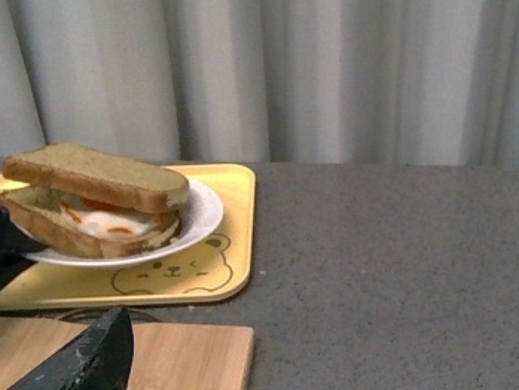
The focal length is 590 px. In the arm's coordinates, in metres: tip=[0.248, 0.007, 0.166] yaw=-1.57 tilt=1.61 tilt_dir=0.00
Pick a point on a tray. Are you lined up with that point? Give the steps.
Tray: pixel (210, 271)
Where the gripper would land if lowered vertically: below the picture
Error right in the picture ≈ -0.108 m
Error up in the picture ≈ 0.351 m
Picture right, in the arm's axes = (cos(yaw), sin(yaw)) = (cos(-1.57), sin(-1.57)) = (0.001, -1.000)
Picture up, in the arm's axes = (-sin(yaw), cos(yaw)) = (1.000, 0.001)
Move = error right × picture right + error up × picture up = -0.108 × (0.001, -1.000) + 0.351 × (1.000, 0.001) = (0.351, 0.108) m
New position = tip + move = (0.248, 0.007) + (0.351, 0.108) = (0.599, 0.115) m
Length of the move = √(0.351² + 0.108²) = 0.367 m
Lined up (within 0.02 m)? 0.367 ≥ 0.02, so no
